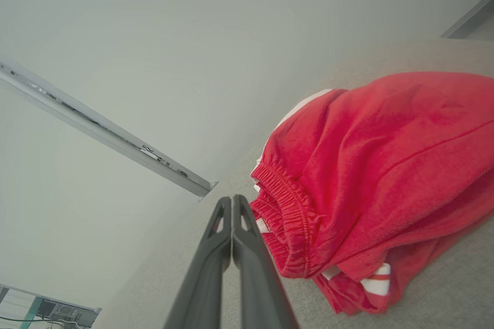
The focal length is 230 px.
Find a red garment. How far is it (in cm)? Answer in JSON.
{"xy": [389, 169], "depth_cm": 14.0}
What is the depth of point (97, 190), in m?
0.765
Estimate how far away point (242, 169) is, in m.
0.408
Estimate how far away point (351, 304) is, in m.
0.154
